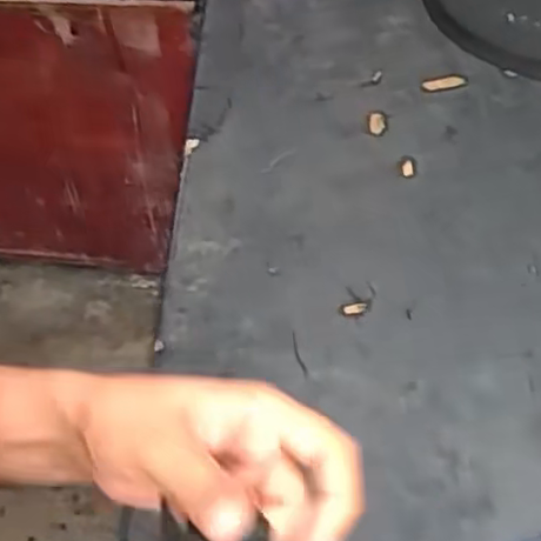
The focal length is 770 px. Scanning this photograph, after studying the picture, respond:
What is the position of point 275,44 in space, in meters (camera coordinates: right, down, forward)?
(0.005, -0.213, 0.712)

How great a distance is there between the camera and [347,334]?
1.721ft

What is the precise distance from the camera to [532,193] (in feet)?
1.969

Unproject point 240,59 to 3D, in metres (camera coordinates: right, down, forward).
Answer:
(-0.027, -0.194, 0.699)

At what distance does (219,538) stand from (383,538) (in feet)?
0.694

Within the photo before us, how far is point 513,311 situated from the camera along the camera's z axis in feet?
1.741

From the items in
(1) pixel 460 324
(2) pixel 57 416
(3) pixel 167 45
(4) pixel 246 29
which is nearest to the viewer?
(2) pixel 57 416

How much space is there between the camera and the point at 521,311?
0.531 metres

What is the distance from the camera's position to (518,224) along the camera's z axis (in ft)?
1.905

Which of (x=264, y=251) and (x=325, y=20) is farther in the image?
(x=325, y=20)

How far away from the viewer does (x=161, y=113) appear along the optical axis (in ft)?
3.819

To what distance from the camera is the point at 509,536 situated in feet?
1.422

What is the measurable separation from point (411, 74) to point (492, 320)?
260mm

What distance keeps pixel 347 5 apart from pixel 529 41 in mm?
178

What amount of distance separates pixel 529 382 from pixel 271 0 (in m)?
0.458

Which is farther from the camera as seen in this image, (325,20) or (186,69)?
(186,69)

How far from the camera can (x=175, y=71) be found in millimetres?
1099

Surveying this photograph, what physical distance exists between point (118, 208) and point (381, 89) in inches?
30.89

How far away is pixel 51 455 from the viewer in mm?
339

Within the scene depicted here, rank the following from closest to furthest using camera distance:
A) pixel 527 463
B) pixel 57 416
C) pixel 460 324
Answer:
1. pixel 57 416
2. pixel 527 463
3. pixel 460 324

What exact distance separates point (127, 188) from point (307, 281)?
82.6cm

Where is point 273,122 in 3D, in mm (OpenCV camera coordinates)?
(3, -127, 653)

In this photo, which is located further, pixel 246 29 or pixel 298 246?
pixel 246 29
